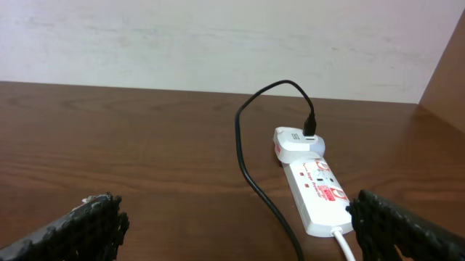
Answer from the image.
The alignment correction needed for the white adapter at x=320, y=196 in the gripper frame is 11.3 centimetres to the right and 12.9 centimetres down.
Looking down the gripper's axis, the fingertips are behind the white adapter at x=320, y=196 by 16.3 centimetres.
